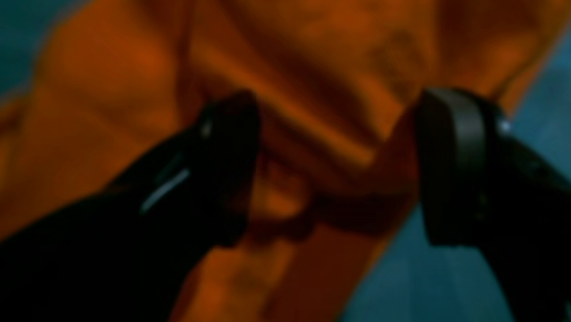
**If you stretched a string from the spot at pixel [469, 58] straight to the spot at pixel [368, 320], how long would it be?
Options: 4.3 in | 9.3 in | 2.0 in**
4.3 in

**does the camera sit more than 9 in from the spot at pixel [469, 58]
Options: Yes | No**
No

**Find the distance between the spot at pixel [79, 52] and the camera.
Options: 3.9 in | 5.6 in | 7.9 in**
5.6 in

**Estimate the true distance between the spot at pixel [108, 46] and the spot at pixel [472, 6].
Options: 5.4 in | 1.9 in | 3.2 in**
5.4 in

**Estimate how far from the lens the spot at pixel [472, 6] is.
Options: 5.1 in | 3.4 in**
5.1 in

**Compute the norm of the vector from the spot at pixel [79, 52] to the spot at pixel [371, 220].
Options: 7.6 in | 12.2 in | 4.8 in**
4.8 in

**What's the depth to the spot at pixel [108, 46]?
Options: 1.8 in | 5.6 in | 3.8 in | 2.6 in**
5.6 in

